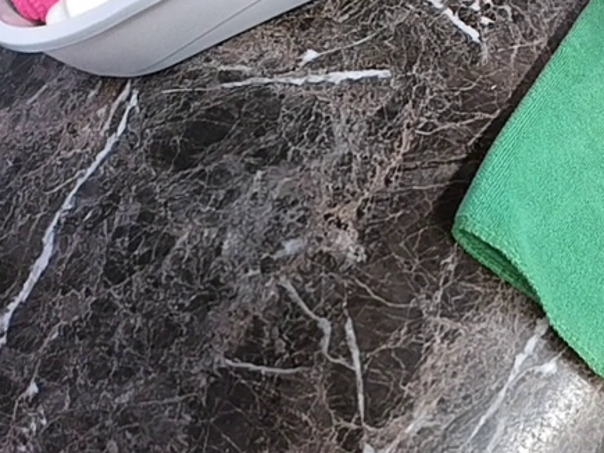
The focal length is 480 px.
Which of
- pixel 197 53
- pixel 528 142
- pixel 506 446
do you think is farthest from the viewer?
pixel 197 53

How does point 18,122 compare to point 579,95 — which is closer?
point 579,95

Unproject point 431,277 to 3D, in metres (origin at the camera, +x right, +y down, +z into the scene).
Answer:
(0.056, 0.021, 0.202)

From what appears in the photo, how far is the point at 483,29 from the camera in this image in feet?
0.75

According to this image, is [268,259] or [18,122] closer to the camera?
[268,259]

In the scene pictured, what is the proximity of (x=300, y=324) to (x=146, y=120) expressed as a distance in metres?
0.13

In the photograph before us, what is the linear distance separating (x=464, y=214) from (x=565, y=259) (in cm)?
5.5

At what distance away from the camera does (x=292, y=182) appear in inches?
8.56

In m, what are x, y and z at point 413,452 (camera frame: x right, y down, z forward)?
(0.048, 0.095, 0.184)

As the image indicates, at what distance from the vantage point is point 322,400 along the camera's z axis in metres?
0.19

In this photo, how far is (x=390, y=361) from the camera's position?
0.19 meters

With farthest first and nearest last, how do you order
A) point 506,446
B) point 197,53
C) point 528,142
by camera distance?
point 197,53
point 528,142
point 506,446

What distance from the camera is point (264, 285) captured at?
0.680 ft

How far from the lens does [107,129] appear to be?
0.769ft

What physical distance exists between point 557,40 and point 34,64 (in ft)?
1.01

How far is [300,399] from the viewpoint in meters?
0.19

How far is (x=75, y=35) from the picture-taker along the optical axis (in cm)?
15.7

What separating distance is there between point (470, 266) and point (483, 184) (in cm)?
3.7

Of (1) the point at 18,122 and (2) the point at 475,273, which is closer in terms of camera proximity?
(2) the point at 475,273

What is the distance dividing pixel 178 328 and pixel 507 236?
0.15m

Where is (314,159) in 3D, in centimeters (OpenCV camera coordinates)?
(0.6, -3.1, 21.9)

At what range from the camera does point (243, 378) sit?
19.8cm

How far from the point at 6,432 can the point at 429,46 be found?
30.0cm
